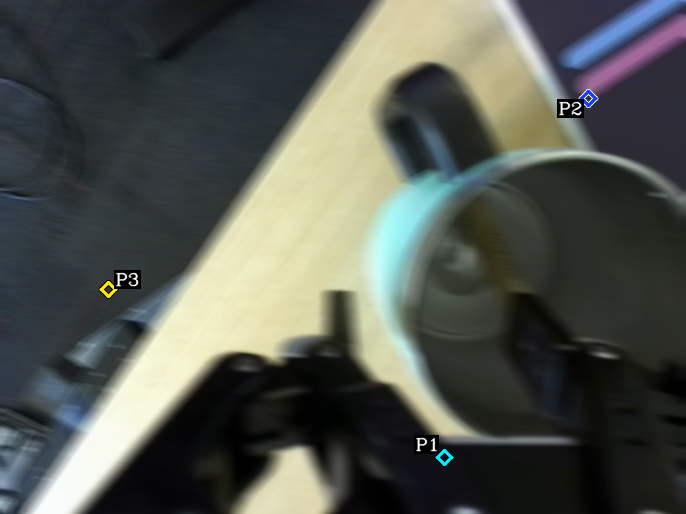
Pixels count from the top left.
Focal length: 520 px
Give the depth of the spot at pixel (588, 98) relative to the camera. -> Maybe 245 millimetres.
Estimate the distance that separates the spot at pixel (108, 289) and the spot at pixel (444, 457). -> Roughly 1118 millimetres in a straight line.
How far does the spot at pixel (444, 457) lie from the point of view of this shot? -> Looks like 81 millimetres.
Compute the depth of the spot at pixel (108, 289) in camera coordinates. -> Roughly 1080 millimetres from the viewpoint.
